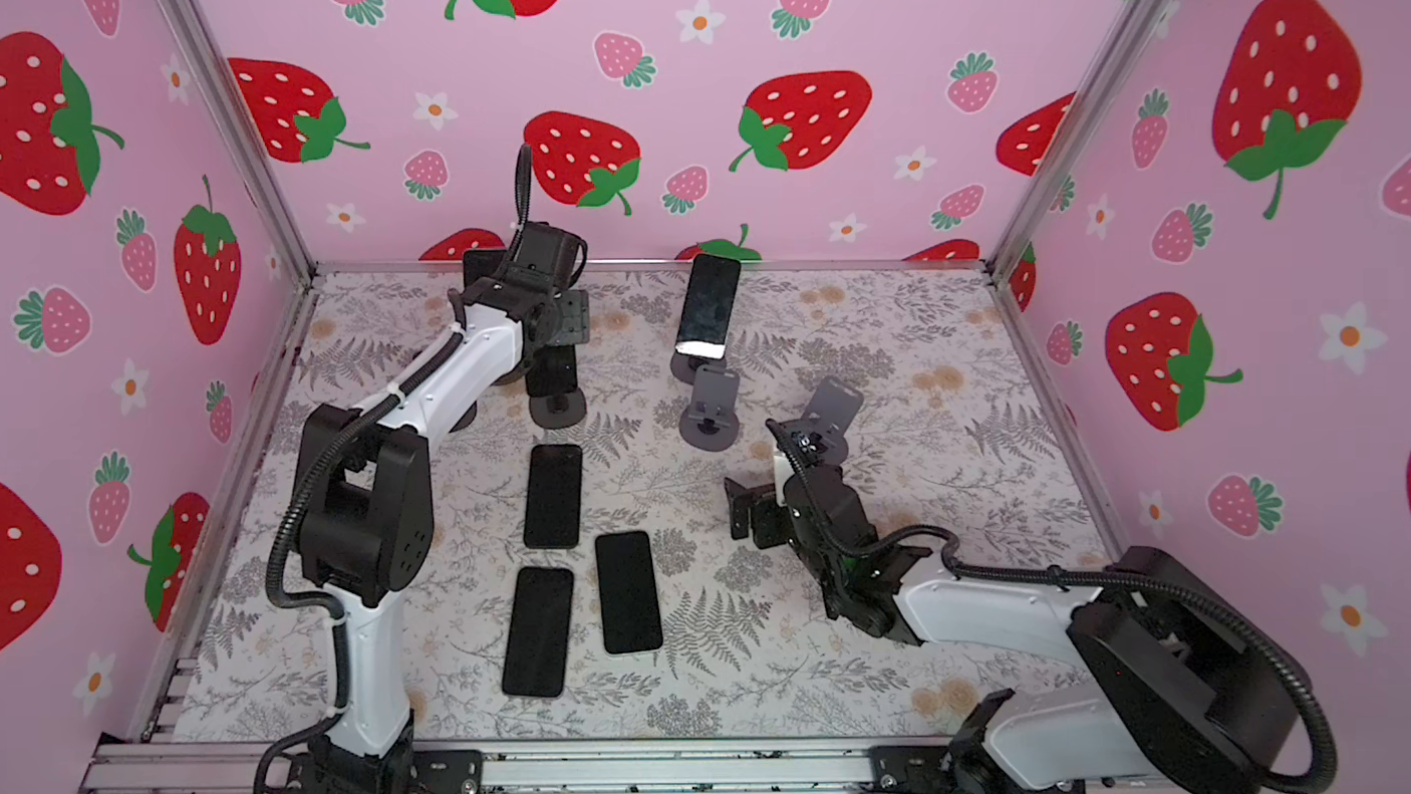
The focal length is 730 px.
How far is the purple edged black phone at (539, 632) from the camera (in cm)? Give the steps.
True span: about 14.3 cm
Edges: (531, 697), (547, 568)
Span in the image = sqrt((547 - 531)^2 + (697 - 568)^2) = 130 px
Distance from the camera = focal length * true span / span in the image = 730 * 14.3 / 130 = 80.3 cm
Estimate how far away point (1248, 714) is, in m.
0.44
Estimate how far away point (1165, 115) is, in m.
0.91
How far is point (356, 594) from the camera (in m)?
0.55
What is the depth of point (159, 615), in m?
0.89
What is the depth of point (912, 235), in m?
1.23
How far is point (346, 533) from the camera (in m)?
0.53
